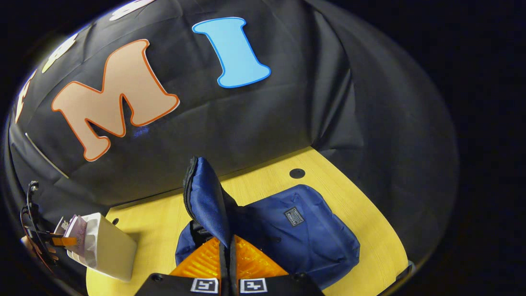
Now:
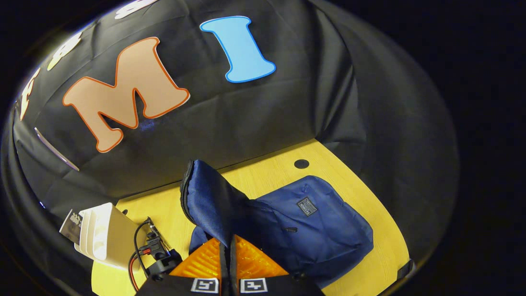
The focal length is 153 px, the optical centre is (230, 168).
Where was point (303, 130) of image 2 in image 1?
[299, 138]
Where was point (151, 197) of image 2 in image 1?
[142, 207]
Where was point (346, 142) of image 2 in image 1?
[343, 149]
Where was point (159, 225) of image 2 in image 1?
[148, 236]
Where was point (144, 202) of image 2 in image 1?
[134, 212]
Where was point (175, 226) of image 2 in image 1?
[163, 237]
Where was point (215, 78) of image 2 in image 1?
[206, 83]
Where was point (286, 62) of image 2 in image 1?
[282, 65]
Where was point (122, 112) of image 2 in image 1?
[110, 120]
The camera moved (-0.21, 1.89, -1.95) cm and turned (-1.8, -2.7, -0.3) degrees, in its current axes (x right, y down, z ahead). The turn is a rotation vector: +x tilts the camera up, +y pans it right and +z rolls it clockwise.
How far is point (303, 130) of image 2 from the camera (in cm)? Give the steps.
Same point in image 1: (299, 138)
Lens distortion: too large to triangulate
Estimated depth: about 47.9 cm
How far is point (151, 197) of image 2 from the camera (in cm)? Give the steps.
Same point in image 1: (142, 207)
Lens distortion: too large to triangulate
Estimated depth: about 54.1 cm
